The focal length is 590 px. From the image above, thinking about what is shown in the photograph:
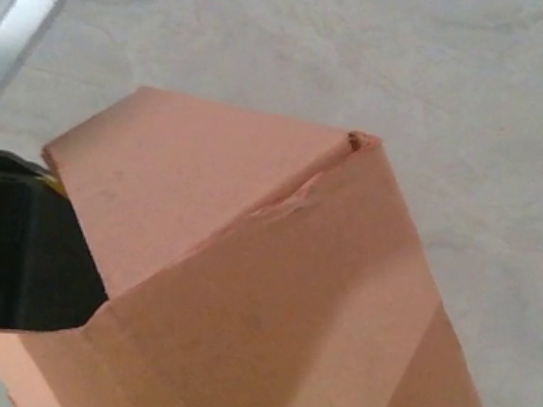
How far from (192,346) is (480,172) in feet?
0.892

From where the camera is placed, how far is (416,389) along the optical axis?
0.301 feet

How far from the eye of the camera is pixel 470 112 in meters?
0.330

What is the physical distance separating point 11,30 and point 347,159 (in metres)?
0.125

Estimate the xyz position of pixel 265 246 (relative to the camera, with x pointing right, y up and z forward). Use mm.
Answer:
(-1, -6, 78)

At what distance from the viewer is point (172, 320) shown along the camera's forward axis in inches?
2.91

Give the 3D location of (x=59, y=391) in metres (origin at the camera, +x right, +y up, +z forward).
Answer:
(-0.034, -0.030, 0.091)

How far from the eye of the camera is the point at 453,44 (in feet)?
1.137

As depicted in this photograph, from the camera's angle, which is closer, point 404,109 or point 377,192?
point 377,192

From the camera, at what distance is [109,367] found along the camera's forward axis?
0.074 m

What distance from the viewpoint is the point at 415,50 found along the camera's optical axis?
35.1 cm

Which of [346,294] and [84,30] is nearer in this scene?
[346,294]

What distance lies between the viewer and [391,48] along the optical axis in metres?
0.354

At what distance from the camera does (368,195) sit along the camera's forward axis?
0.280ft

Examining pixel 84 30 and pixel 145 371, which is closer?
pixel 145 371

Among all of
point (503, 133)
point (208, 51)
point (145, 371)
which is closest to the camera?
point (145, 371)

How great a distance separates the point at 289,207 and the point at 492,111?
0.278m

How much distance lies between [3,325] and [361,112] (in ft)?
0.756

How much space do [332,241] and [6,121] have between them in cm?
36.6

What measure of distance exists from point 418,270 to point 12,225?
5.33 inches

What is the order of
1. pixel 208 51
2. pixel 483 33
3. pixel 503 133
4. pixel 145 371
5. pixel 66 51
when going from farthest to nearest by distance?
pixel 66 51
pixel 208 51
pixel 483 33
pixel 503 133
pixel 145 371

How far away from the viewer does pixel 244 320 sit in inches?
3.07

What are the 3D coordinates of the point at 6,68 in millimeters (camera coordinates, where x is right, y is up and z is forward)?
(-76, 39, 168)
